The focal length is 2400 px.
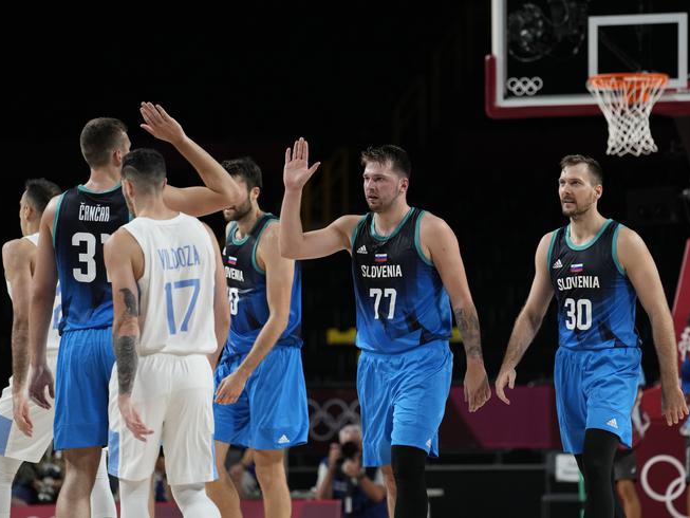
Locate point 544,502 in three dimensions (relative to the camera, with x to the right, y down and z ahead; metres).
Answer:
(1.87, 2.29, 22.50)

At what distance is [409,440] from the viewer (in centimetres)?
1309

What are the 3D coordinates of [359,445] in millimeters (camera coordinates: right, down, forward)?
(128, 1617, 20781)

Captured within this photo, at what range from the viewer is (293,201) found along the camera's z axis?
14.1 m

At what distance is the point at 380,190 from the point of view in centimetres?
1395

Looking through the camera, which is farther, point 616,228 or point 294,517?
point 294,517

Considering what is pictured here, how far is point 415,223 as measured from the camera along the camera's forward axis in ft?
45.7

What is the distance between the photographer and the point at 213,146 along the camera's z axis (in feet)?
144

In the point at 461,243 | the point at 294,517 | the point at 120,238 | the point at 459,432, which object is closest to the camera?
the point at 120,238

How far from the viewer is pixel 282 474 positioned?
1519cm

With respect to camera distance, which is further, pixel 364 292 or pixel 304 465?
pixel 304 465

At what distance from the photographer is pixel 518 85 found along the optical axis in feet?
68.7

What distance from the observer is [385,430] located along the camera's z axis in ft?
45.1

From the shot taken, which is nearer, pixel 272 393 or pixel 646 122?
pixel 272 393

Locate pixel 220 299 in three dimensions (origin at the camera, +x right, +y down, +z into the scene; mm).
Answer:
(-676, 221, 13000)

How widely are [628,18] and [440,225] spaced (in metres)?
7.92

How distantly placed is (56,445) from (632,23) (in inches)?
393

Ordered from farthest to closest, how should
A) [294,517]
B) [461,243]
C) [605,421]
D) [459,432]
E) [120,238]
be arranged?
[461,243] > [459,432] > [294,517] > [605,421] > [120,238]

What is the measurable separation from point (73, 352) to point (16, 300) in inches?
58.1

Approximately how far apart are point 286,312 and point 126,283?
351 cm

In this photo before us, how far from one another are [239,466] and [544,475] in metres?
3.27

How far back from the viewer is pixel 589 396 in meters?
14.0

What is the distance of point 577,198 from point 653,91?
6171 millimetres
